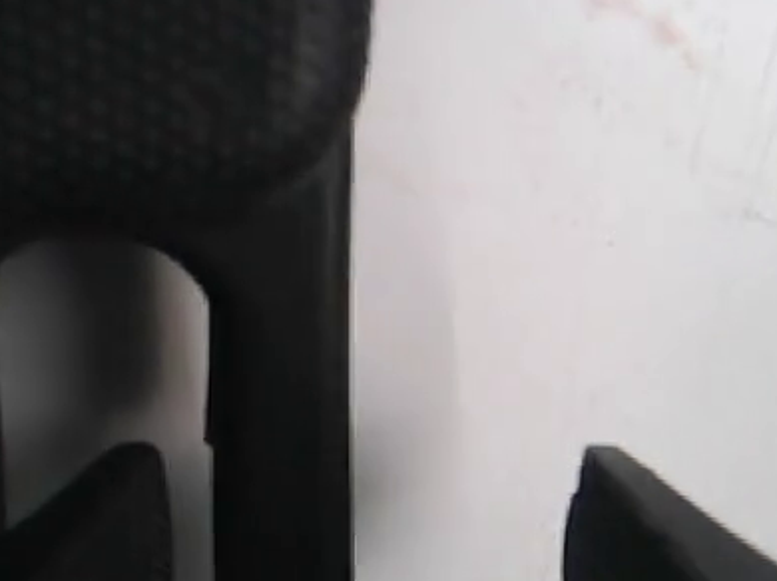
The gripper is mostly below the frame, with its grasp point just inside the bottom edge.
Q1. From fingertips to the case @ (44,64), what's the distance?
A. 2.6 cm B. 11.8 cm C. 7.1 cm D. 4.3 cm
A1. C.

